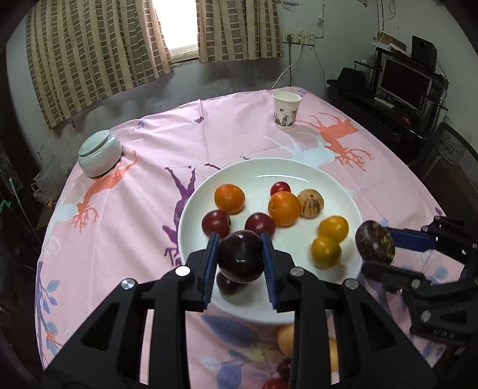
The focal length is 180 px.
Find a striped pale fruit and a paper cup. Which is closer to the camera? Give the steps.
Striped pale fruit: at (311, 203), depth ~ 23.7 cm
Paper cup: at (286, 110), depth ~ 39.5 cm
Compare the depths: 23.7 < 39.5
Closer to the camera: striped pale fruit
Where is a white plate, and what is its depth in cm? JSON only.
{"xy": [263, 174], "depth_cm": 31.1}
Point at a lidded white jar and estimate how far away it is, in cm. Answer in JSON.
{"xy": [100, 153], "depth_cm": 35.5}
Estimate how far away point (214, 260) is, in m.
0.098
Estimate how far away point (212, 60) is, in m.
0.779
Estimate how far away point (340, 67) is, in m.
0.987
